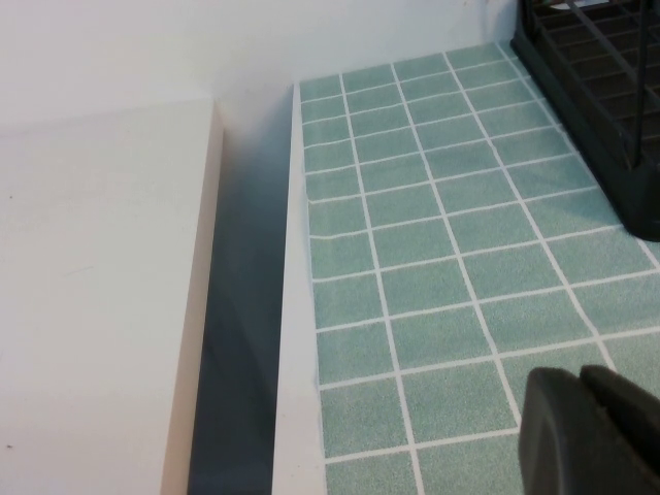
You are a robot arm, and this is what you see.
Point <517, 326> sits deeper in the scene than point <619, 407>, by 26.2 centimeters.
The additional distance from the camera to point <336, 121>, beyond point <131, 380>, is 19.3 centimeters.
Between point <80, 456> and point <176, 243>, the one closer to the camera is point <80, 456>.
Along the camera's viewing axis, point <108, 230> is 47.8 centimeters out.
